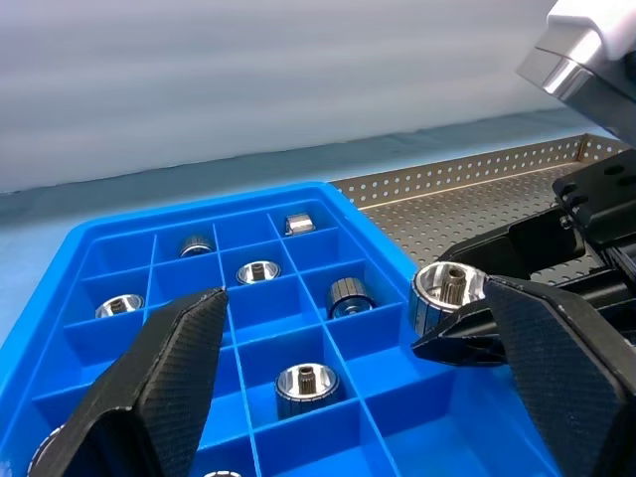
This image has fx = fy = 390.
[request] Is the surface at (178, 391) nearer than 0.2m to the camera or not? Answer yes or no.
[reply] yes
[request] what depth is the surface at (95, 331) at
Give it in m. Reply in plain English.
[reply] Seen from the camera, the surface at (95, 331) lies at a depth of 0.243m.
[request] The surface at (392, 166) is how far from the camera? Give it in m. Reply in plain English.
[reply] Looking through the camera, the surface at (392, 166) is about 0.565m away.
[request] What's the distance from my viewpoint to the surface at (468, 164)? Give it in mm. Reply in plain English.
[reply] In this image, the depth of the surface at (468, 164) is roughly 492mm.
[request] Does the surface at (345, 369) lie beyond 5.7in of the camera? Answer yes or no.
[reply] yes
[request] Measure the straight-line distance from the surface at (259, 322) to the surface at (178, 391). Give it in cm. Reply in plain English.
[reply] A string stretched from the surface at (259, 322) to the surface at (178, 391) would measure 21.0cm.
